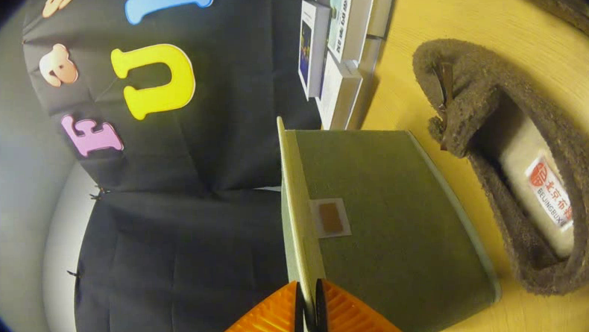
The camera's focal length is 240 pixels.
(1) The spot at pixel column 276, row 17 and the green box at pixel column 396, row 221: which one is nearer to the camera?
Solution: Of the green box at pixel column 396, row 221 and the spot at pixel column 276, row 17, the one nearer the lens is the green box at pixel column 396, row 221.
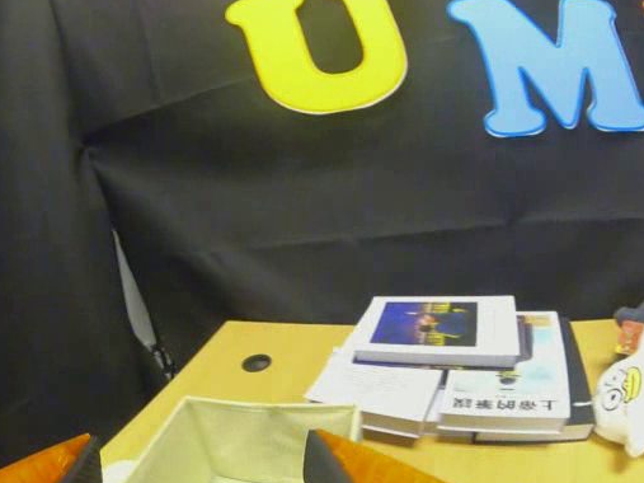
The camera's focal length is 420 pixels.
(2) The wooden table at pixel column 521, row 479 and the spot at pixel column 235, row 337: which one is nearer to the camera?
Solution: Of the spot at pixel column 235, row 337 and the wooden table at pixel column 521, row 479, the one nearer the lens is the wooden table at pixel column 521, row 479.
